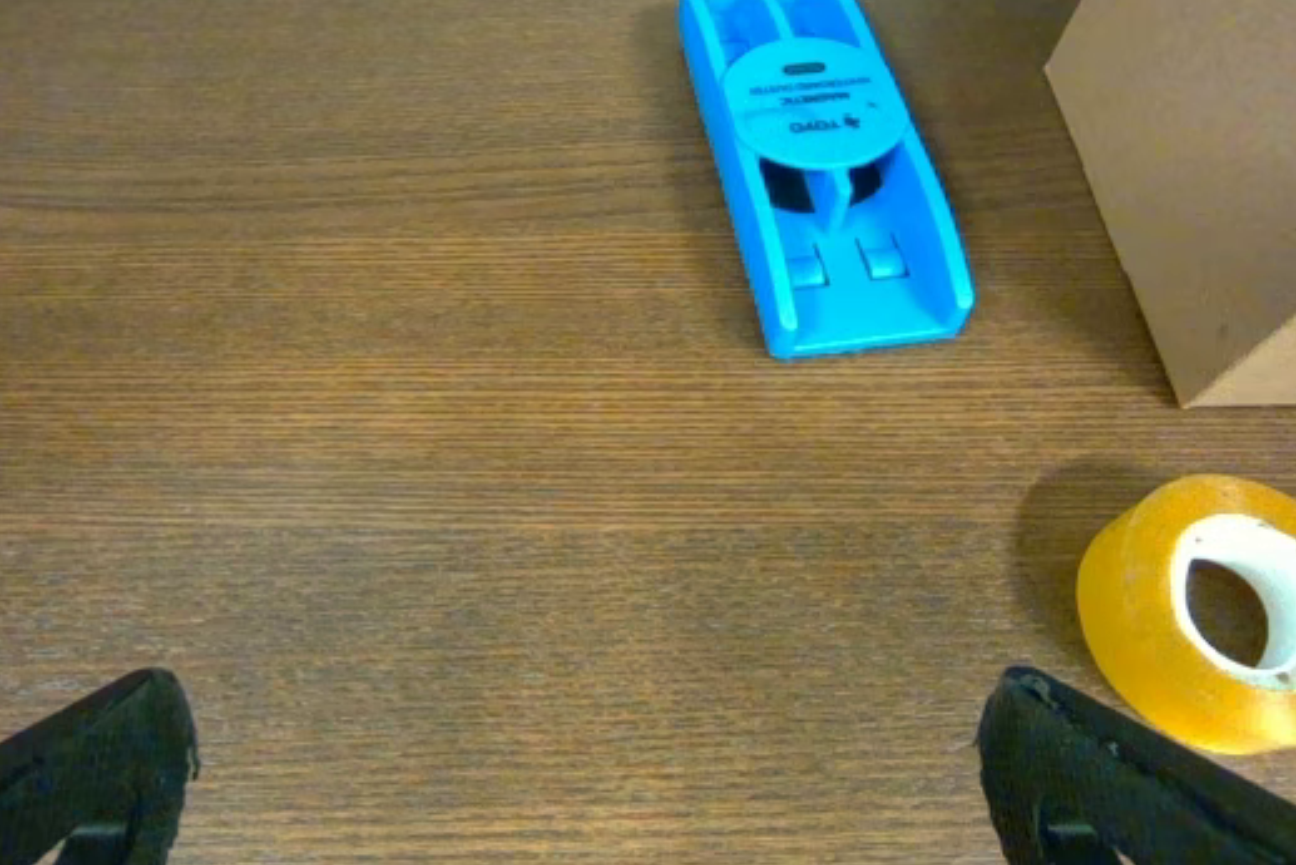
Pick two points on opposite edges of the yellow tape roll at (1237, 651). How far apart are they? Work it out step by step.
Real size ≈ 5.8 cm
Edges: (1237, 480), (1237, 753)
Size in the image = 753 − 480 = 273 px
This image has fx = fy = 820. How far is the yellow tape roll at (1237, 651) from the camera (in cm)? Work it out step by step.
Distance from the camera = focal length × real size / size in the image = 820 × 5.8 / 273 = 17.4 cm
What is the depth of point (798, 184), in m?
0.232
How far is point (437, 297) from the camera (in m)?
0.237
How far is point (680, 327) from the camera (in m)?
0.229
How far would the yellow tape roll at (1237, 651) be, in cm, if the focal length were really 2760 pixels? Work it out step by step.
Distance from the camera = focal length × real size / size in the image = 2760 × 5.8 / 273 = 58.6 cm
